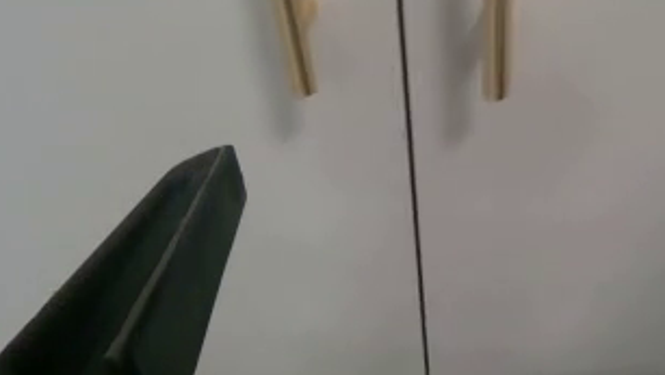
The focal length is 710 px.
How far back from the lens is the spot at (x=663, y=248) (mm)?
370
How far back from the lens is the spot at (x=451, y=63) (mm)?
307
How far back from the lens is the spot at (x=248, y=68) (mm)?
325
